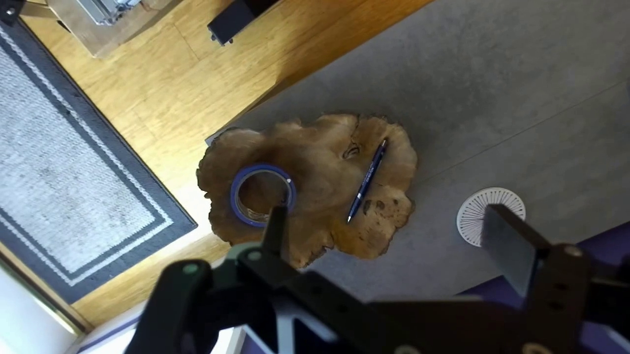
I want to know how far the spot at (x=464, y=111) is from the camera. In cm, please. It's 51.5cm away.
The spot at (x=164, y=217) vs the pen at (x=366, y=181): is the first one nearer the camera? no
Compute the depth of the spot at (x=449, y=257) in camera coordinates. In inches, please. Roughly 23.7in from the viewpoint.
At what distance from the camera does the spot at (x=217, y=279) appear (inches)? Somewhere near 4.4in.
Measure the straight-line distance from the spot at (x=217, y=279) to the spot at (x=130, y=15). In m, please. They're about 0.476m apart.
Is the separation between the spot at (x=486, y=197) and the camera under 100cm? yes
